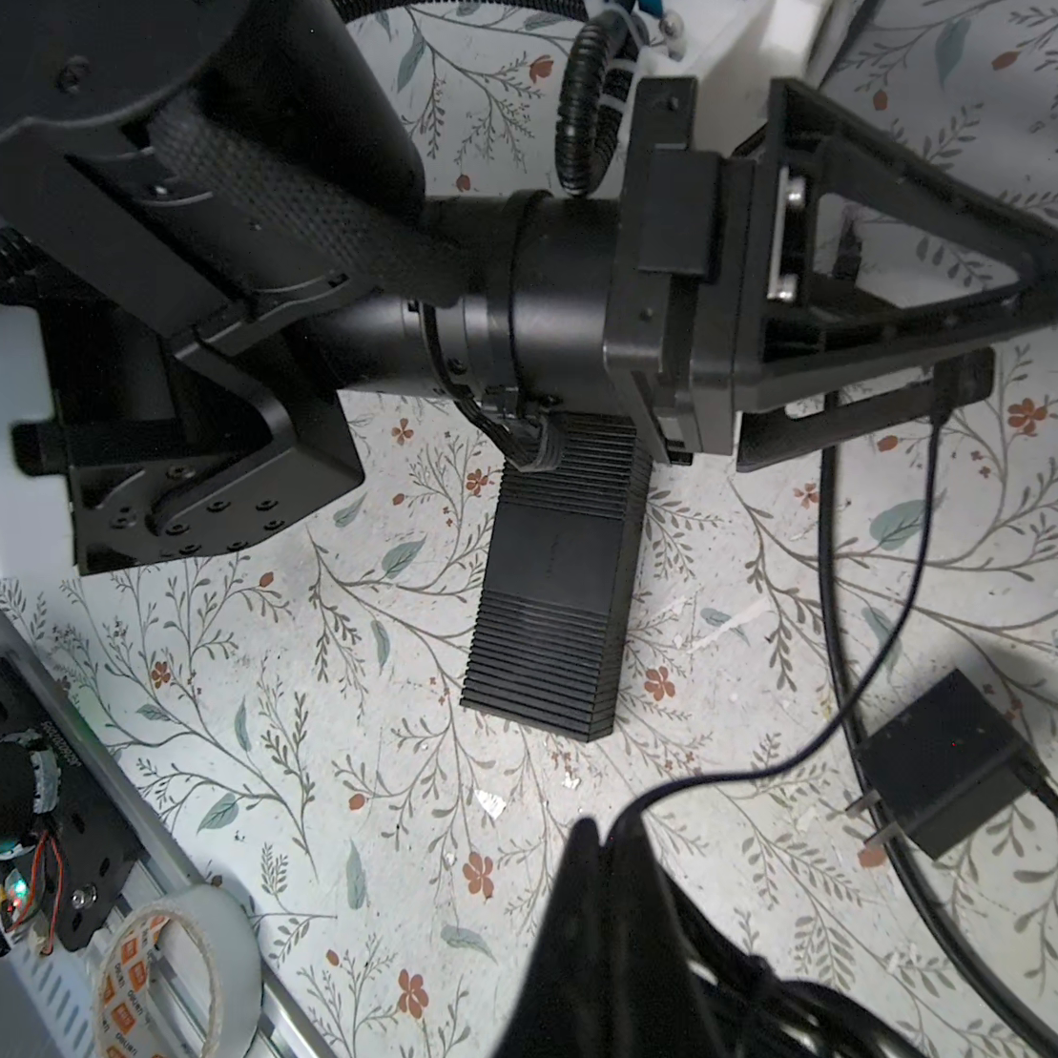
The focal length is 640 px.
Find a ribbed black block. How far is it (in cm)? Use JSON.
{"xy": [570, 515], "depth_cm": 28.8}
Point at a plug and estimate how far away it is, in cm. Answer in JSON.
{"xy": [945, 761], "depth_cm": 22.1}
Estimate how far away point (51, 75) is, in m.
0.106
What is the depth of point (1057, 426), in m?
0.248
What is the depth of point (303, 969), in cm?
32.9
